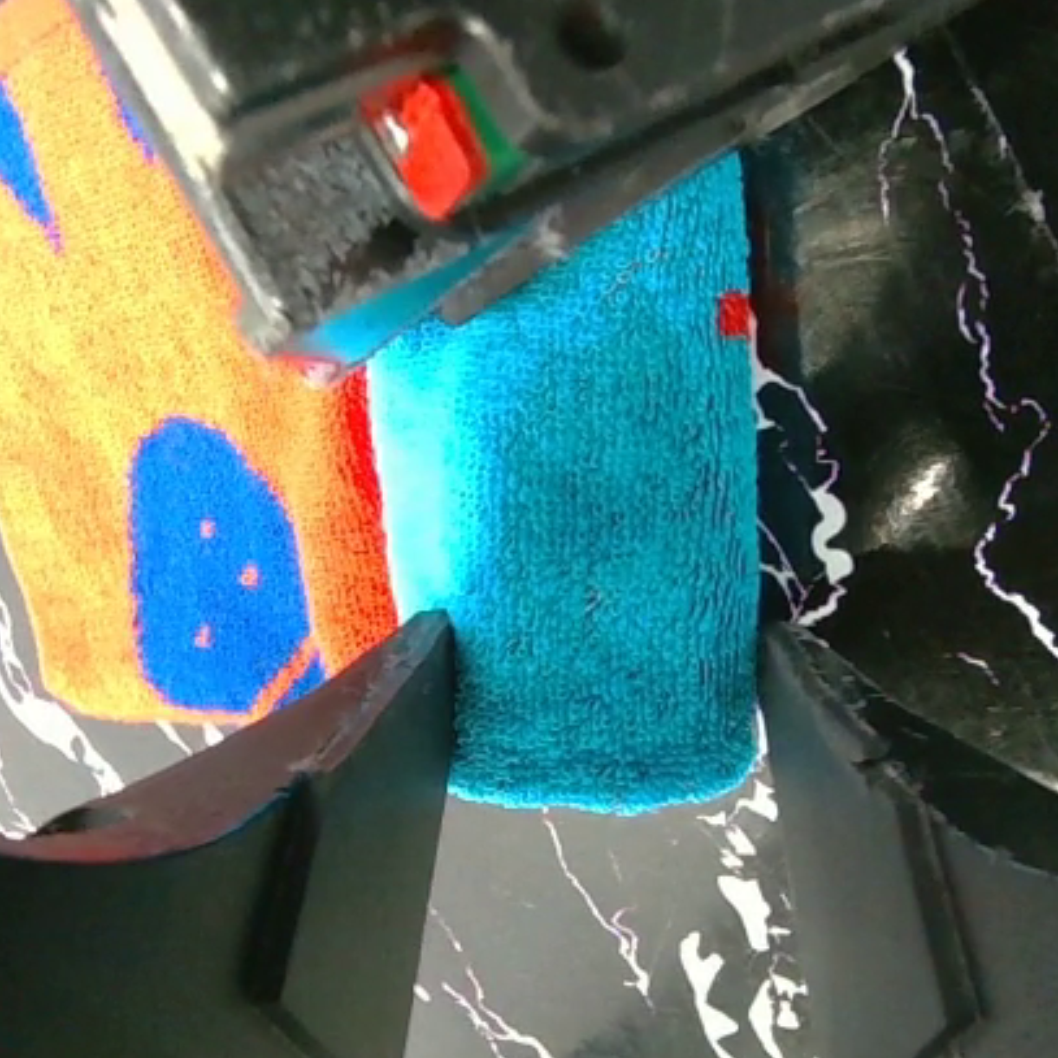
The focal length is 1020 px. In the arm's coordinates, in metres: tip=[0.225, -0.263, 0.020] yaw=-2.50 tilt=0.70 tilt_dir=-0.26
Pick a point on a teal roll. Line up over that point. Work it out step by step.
Teal roll: at (583, 541)
Going straight down, the gripper lands at: (612, 652)
Error right in the picture ≈ 0.003 m
Error up in the picture ≈ 0.022 m
Picture right, in the arm's axes = (cos(yaw), sin(yaw)) = (cos(-2.50), sin(-2.50)) = (-0.801, -0.598)
Picture up, in the arm's axes = (-sin(yaw), cos(yaw)) = (0.598, -0.801)
Move = error right * picture right + error up * picture up = 0.003 * (-0.801, -0.598) + 0.022 * (0.598, -0.801) = (0.011, -0.019) m
New position = tip + move = (0.225, -0.263) + (0.011, -0.019) = (0.236, -0.282) m
Distance to move = sqrt(0.011^2 + (-0.019)^2) = 0.022 m
Lined up before moving (within 0.02 m)? 0.022 >= 0.02, so no
